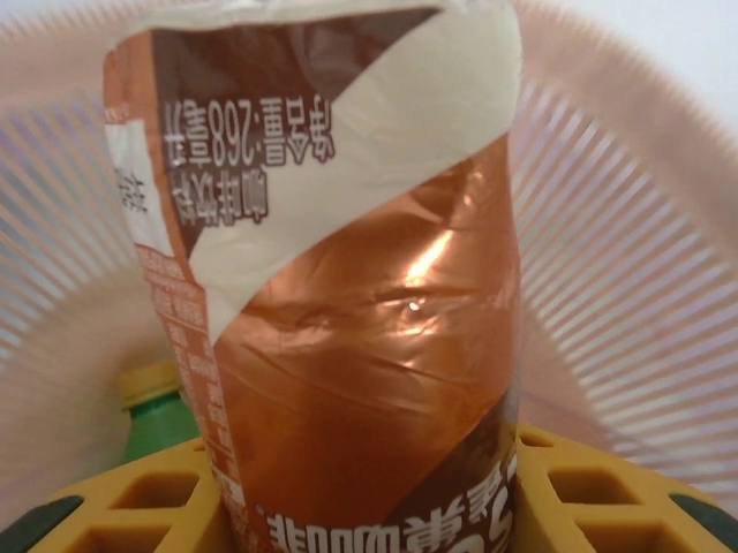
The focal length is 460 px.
Operator: Need the closer of point (235, 520) and point (45, 105) to the camera.
Robot: point (235, 520)
Operator: Find the distance between point (684, 138) and the camera. I need it in centimetres.
Robot: 12.1
Operator: Find the real distance, not the image one, between point (584, 100) and point (235, 520). I need it in centimetres.
Robot: 14.4
Operator: Let me know the depth of point (266, 360). I need it in centimetres.
Robot: 5.3
Operator: At what distance from the camera does point (378, 145) appear (centimetres)?
Robot: 5.2
Operator: Please tell me the depth of point (584, 100) as seen from the camera. I need it in centimetres.
Robot: 13.8
Operator: What's the range from the camera to point (690, 250) (centimetres)?
Robot: 12.8
